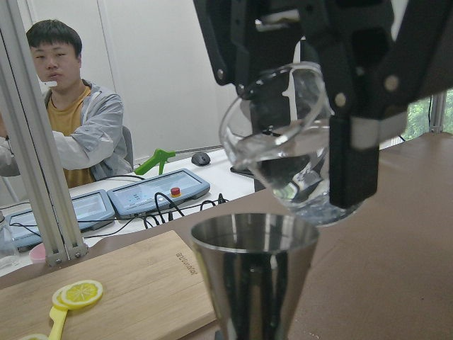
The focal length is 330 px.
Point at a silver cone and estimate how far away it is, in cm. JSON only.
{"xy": [253, 256], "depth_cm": 9.9}
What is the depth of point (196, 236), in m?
0.12
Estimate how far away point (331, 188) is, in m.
0.14
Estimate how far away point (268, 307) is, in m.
0.10
